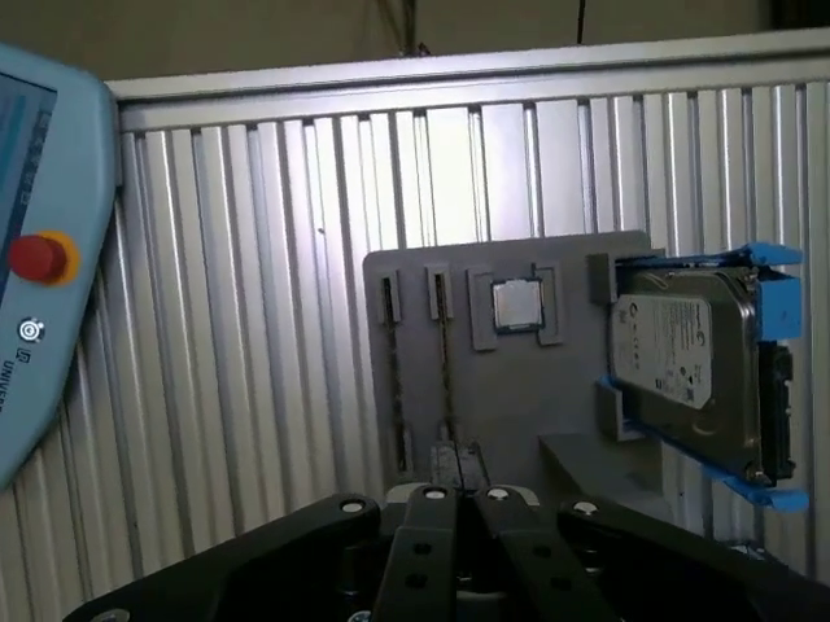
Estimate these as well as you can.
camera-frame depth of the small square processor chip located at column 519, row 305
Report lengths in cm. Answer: ~35.5 cm
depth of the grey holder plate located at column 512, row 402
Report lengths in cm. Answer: ~37.1 cm
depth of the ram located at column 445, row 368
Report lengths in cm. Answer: ~36.4 cm
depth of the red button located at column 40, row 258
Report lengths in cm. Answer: ~31.3 cm
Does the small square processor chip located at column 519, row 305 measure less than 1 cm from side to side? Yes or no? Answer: no
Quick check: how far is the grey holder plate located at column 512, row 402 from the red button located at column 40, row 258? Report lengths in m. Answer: ~0.323 m
